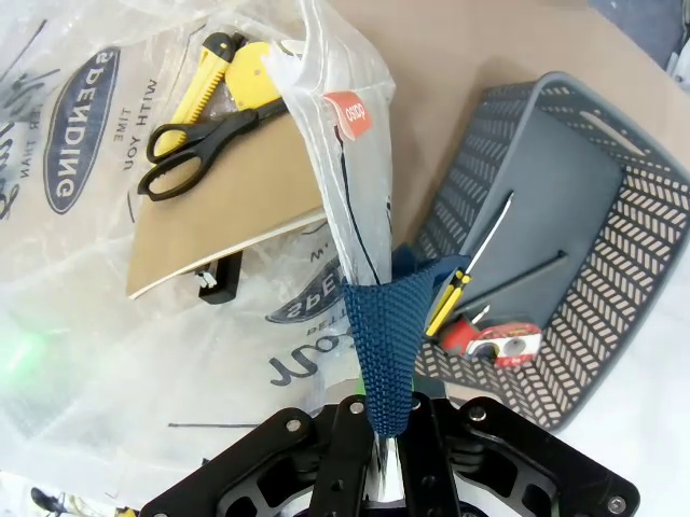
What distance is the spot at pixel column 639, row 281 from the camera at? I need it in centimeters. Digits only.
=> 30.8
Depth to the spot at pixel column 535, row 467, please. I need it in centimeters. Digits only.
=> 7.7
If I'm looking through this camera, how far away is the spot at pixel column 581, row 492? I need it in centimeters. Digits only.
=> 6.4
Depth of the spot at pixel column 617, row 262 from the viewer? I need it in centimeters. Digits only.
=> 34.9
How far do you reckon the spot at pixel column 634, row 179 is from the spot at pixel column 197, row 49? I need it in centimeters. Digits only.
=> 47.0
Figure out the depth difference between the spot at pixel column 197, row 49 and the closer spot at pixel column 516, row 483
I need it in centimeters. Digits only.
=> 21.9
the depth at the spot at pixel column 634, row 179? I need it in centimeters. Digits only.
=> 34.0
